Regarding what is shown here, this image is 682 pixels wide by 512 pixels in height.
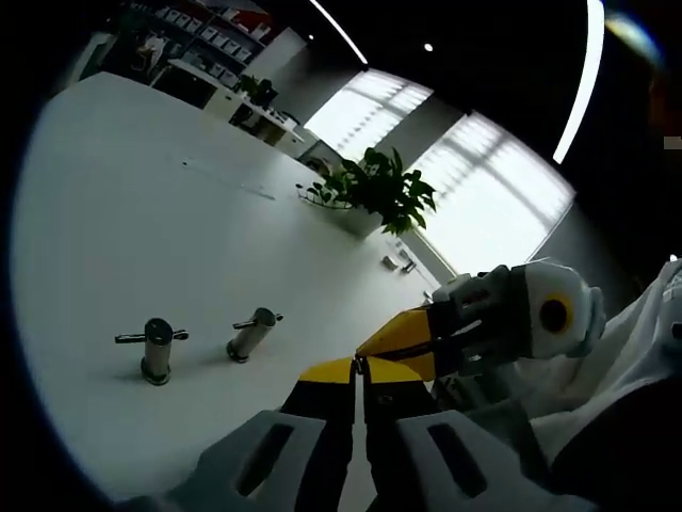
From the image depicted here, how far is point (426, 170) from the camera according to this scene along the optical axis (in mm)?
2510

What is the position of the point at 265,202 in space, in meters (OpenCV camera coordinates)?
(-0.210, -0.138, 0.487)

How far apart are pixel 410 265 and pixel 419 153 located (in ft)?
6.748

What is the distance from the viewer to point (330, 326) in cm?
33.9

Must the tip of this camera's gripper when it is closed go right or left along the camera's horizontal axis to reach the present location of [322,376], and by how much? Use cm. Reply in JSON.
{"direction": "left", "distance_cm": 1.9}

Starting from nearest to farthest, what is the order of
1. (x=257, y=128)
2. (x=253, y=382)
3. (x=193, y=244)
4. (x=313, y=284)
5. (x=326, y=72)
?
(x=253, y=382), (x=193, y=244), (x=313, y=284), (x=257, y=128), (x=326, y=72)

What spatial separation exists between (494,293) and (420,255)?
236.8cm

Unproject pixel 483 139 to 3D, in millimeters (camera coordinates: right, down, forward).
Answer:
(1595, -1519, 2184)

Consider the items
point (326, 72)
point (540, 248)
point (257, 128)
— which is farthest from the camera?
point (326, 72)

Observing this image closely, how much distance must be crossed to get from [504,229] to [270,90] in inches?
152.34

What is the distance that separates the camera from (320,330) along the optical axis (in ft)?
1.030

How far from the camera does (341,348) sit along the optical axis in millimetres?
318

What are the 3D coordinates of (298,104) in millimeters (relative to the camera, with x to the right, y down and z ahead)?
(-1228, -3406, 3921)

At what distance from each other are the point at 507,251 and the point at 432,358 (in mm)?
2479

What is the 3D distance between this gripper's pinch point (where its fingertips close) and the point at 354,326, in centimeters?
27.8

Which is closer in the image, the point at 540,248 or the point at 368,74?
the point at 540,248

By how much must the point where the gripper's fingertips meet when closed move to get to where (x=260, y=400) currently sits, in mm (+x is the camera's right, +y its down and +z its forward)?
(-91, 70, 50)

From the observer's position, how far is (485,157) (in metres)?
2.175

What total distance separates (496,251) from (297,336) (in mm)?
2417

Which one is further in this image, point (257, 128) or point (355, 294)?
point (257, 128)

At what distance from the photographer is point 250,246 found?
0.329 m

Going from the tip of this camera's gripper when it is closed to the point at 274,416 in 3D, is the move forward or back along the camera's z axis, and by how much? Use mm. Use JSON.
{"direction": "back", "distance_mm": 58}

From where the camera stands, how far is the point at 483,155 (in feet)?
7.178

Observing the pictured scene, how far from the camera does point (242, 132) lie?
79.2 centimetres

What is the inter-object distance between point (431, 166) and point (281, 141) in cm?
206.9

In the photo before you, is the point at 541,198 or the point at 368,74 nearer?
the point at 541,198

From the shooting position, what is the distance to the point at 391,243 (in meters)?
1.453
